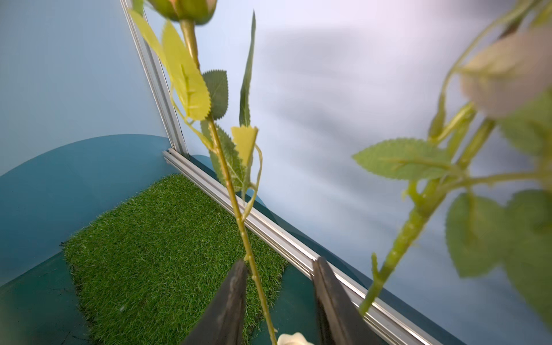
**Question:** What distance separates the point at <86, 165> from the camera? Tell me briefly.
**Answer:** Looks like 467 millimeters.

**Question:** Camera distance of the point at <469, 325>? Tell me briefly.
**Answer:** Somewhere near 242 millimeters.

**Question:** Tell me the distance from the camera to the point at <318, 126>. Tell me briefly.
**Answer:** Approximately 283 millimeters.

